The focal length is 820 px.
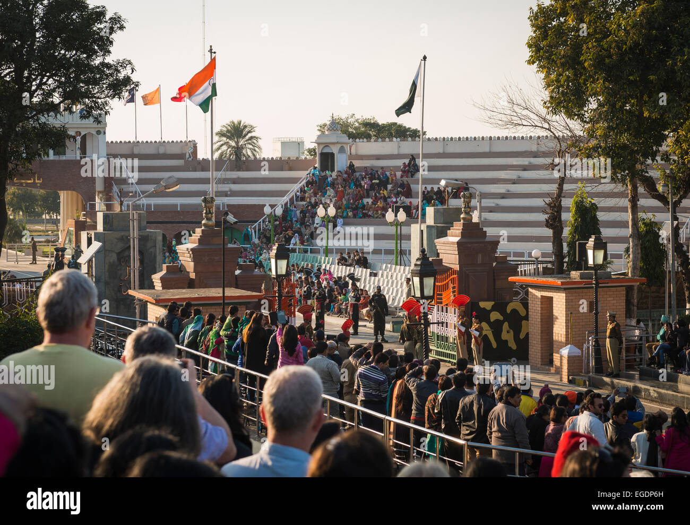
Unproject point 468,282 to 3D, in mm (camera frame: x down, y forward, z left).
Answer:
(512, 20812, -3147)

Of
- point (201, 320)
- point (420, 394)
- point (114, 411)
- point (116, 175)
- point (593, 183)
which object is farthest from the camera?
point (116, 175)

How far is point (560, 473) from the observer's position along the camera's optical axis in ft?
13.1

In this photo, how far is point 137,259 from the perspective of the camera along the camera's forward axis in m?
20.1

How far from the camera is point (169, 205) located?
4847 cm

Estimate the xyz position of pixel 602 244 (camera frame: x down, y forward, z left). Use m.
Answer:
(-0.35, 16.39, -5.14)

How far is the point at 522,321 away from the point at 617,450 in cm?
1541

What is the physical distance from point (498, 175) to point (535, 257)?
23013 millimetres

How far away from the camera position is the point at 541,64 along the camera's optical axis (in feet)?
78.6

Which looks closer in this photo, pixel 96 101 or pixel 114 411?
pixel 114 411

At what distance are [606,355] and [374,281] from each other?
1214 centimetres

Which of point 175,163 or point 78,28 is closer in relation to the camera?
point 78,28

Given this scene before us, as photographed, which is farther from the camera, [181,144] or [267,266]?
[181,144]

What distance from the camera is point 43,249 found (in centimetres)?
5597

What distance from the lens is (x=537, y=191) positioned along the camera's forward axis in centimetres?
4525

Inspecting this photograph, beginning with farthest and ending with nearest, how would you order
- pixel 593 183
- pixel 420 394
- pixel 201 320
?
pixel 593 183 > pixel 201 320 > pixel 420 394

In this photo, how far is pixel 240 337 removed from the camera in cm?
1144

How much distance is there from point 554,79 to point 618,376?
32.4 feet

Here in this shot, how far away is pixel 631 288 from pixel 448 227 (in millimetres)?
5326

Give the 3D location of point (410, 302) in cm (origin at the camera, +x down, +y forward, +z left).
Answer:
(89, 1839, -146)

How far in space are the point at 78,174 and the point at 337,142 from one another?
51.6 feet

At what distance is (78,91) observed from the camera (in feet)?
69.4
